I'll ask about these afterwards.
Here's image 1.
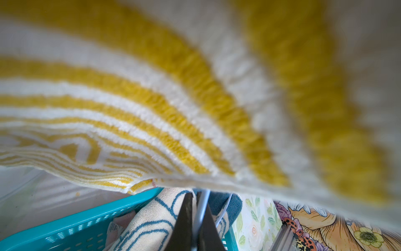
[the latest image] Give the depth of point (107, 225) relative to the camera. It's 27.0 centimetres away.
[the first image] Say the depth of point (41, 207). That's 23.7 centimetres.
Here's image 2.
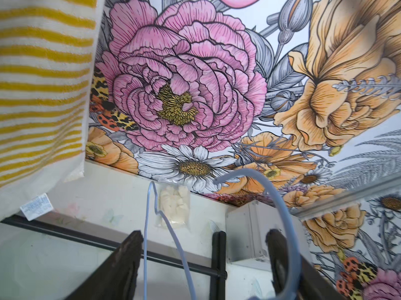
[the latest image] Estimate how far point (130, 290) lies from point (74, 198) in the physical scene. ~45.7 centimetres
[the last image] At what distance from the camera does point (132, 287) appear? The camera is 8.7 centimetres from point (132, 287).
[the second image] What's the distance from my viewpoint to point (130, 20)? Estimated at 25.8 centimetres.
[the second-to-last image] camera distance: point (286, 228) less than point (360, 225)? No
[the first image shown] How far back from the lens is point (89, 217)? Approximately 19.1 centimetres.
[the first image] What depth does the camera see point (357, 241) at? It's 49.4 centimetres away.
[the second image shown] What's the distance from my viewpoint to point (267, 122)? Around 39.5 centimetres.
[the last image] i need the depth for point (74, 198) I'd say 44.2 centimetres.
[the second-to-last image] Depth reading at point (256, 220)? Point (256, 220) sits about 53.0 centimetres away.
